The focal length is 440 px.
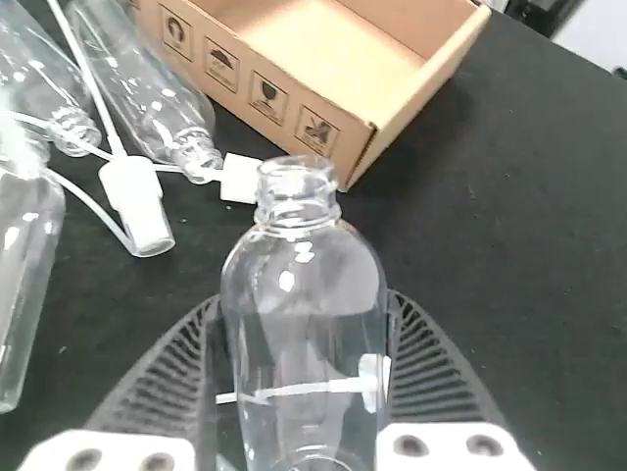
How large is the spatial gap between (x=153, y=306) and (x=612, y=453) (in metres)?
0.218

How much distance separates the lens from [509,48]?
33.6 cm

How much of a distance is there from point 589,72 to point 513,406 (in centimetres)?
27.5

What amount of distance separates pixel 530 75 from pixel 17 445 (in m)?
0.366

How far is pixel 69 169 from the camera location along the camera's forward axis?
0.210 metres

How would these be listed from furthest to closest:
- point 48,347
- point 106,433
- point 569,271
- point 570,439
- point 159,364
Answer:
point 569,271 → point 570,439 → point 48,347 → point 159,364 → point 106,433

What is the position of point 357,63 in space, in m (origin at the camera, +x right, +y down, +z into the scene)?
(0.032, -0.109, 0.293)

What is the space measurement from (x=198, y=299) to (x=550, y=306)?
0.581 ft

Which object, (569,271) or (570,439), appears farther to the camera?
(569,271)

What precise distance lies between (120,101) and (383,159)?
0.465 ft

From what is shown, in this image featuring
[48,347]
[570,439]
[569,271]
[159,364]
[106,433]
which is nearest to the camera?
[106,433]

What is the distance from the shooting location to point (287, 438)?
11.6 centimetres

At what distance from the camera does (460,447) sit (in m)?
0.075

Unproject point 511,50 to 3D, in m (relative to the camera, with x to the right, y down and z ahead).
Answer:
(0.153, -0.134, 0.335)

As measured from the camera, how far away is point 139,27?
243 mm

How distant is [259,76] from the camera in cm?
22.0

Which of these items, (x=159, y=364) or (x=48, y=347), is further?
(x=48, y=347)

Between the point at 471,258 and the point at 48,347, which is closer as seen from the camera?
the point at 48,347

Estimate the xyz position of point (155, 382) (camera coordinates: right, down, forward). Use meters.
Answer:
(-0.032, 0.032, 0.094)

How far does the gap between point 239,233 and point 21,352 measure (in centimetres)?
9.7

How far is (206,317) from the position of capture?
118mm

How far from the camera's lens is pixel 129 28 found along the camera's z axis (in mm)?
237

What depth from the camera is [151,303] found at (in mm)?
188
